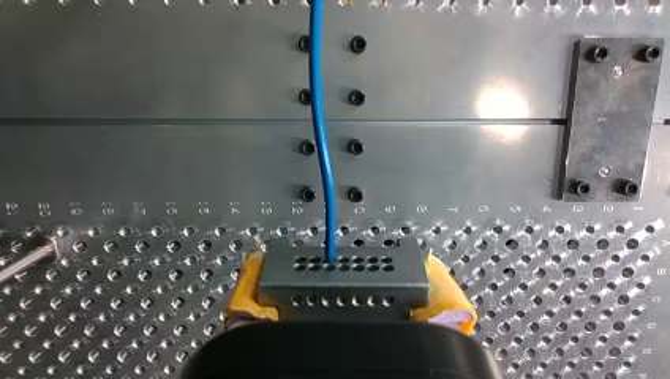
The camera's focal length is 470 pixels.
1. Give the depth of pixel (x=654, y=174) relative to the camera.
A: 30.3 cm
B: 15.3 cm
A
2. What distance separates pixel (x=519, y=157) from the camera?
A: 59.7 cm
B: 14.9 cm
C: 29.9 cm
C
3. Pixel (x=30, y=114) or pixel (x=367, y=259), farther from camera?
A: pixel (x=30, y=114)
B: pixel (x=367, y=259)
A
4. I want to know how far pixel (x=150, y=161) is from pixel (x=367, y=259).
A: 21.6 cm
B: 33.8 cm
A
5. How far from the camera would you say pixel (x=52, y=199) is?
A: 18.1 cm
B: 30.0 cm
B
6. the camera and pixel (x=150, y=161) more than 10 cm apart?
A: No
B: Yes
B
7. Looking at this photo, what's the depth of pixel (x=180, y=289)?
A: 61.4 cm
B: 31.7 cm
B
